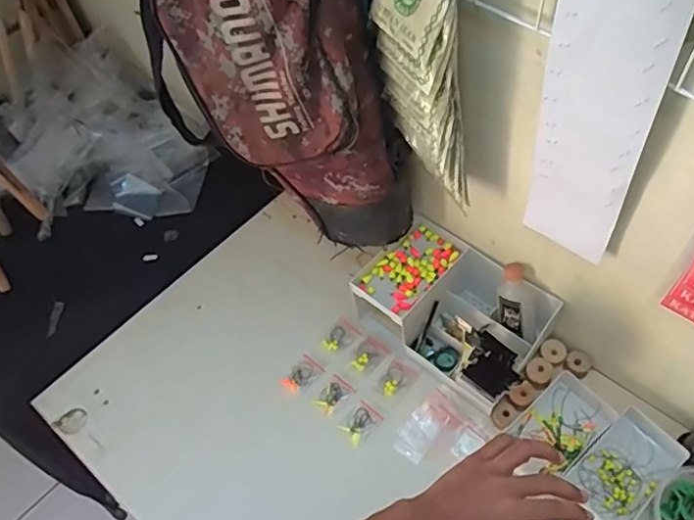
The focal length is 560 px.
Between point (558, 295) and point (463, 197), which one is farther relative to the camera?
point (558, 295)

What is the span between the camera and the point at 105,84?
1052 millimetres

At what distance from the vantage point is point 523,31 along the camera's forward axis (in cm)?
45.1

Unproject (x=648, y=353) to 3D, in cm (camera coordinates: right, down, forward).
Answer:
(34.7, 10.7, 60.8)

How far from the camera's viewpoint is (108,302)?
0.839 metres

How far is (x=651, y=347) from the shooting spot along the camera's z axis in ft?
1.960

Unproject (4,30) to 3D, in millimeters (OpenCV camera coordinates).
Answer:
(-574, -387, 1023)

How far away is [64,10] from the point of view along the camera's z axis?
114.0cm

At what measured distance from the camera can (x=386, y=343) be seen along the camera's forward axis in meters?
0.758

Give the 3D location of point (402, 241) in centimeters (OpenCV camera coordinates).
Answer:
(7.6, -2.5, 74.7)

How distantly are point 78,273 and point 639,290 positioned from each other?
75.7cm

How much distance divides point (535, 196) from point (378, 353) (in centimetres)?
31.3

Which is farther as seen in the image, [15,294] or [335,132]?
[15,294]

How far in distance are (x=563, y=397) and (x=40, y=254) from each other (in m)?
0.789

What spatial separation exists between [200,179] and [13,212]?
28.6 cm

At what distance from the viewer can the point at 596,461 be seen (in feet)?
2.085

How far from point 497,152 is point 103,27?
31.64 inches

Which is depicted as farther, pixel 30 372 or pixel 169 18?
pixel 30 372

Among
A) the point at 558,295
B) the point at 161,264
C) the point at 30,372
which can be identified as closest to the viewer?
the point at 558,295

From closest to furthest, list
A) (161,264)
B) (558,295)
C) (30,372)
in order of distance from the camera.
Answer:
(558,295) → (30,372) → (161,264)

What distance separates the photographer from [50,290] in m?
0.853

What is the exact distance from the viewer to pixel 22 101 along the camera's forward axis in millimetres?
1031

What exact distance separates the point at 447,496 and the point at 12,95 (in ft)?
3.364
